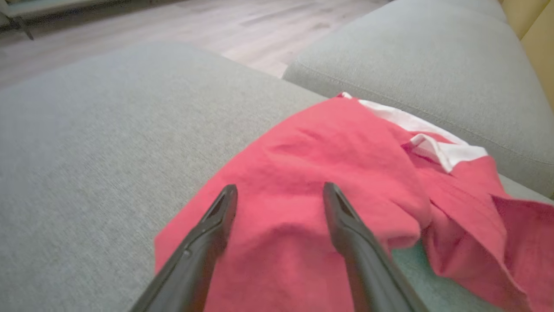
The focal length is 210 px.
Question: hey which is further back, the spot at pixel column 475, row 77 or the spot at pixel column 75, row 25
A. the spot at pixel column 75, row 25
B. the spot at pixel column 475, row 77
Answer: A

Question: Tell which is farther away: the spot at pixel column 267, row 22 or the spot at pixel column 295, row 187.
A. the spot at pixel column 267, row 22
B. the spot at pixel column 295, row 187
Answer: A

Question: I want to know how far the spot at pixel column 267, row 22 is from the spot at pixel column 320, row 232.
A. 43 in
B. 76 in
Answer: B

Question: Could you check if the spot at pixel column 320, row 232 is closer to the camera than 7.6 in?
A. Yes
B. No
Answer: A

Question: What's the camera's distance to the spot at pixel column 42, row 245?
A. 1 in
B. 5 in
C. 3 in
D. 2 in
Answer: B

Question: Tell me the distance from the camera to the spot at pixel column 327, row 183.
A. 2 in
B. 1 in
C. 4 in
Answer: C

